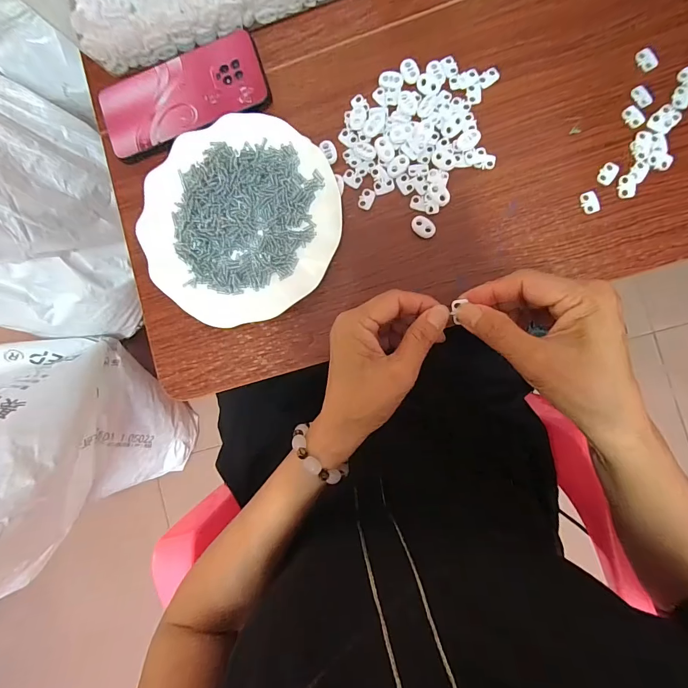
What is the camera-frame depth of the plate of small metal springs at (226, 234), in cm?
33.6
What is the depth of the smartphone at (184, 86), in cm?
35.6
